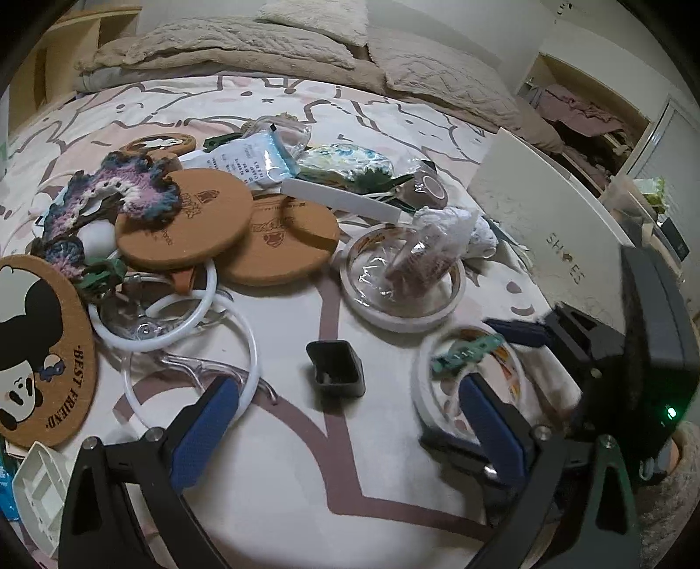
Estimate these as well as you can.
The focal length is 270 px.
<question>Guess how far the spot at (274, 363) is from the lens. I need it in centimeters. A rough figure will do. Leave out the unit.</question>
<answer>14</answer>
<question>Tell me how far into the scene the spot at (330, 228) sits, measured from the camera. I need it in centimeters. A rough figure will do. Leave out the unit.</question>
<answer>18</answer>
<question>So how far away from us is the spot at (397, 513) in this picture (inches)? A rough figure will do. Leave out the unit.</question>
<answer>4</answer>
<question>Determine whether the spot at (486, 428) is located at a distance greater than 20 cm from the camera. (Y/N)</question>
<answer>N</answer>
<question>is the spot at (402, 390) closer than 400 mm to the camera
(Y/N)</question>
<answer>Y</answer>
